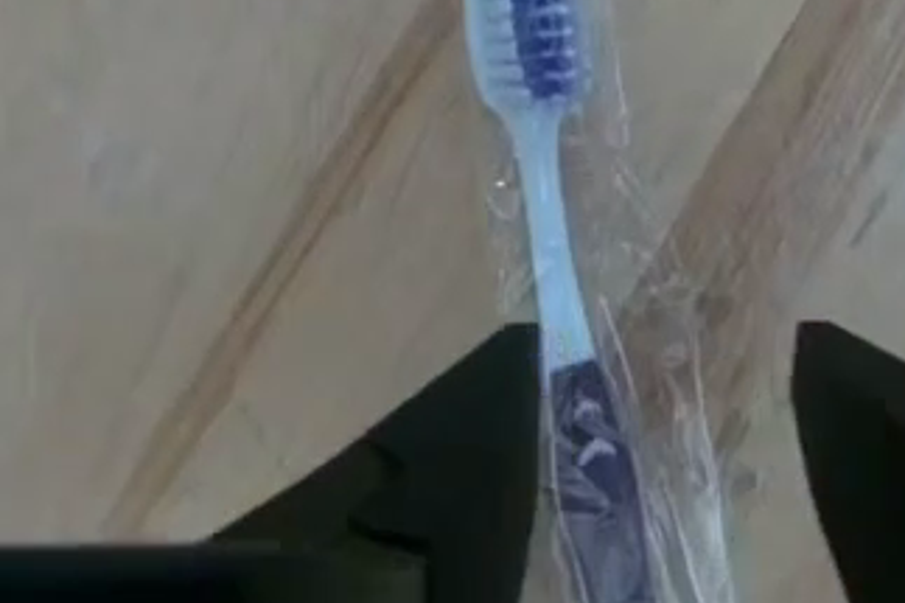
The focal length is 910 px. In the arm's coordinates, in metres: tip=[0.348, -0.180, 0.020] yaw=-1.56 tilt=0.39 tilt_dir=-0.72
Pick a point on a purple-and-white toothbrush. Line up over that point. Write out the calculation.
Purple-and-white toothbrush: at (550, 186)
Going straight down, the gripper lands at: (610, 318)
Gap right in the image ~ -0.008 m
Gap up in the image ~ 0.019 m
Image right, in the arm's axes = (cos(yaw), sin(yaw)) = (cos(-1.56), sin(-1.56)) = (0.011, -1.000)
Image up, in the arm's axes = (-sin(yaw), cos(yaw)) = (1.000, 0.011)
Move = gap right * image right + gap up * image up = -0.008 * (0.011, -1.000) + 0.019 * (1.000, 0.011) = (0.019, 0.008) m
Goal = tip + move = (0.348, -0.180) + (0.019, 0.008) = (0.367, -0.172) m
Length of the move = sqrt(0.019**2 + 0.008**2) = 0.021 m
Lined up already (within 0.02 m)? 0.021 >= 0.02, so no
